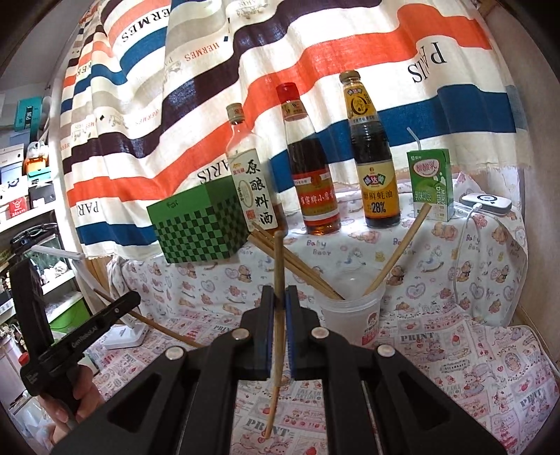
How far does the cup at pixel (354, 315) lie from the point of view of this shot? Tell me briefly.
The cup at pixel (354, 315) has a depth from the camera of 23.4 cm.
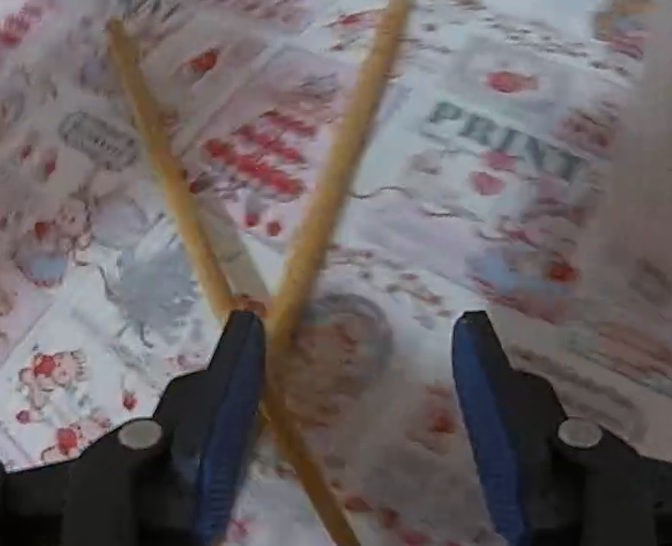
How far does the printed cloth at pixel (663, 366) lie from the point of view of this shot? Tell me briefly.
The printed cloth at pixel (663, 366) has a depth from the camera of 13.1 cm.
